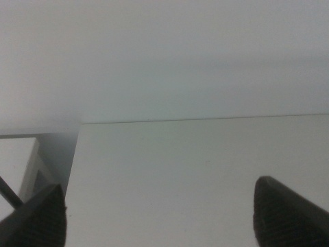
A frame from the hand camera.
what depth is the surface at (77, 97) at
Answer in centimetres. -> 68.1
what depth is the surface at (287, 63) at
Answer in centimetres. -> 60.2
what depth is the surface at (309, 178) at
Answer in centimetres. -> 61.0
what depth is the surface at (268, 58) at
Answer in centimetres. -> 59.3
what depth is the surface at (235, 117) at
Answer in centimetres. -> 72.3
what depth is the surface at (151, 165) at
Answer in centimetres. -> 66.4
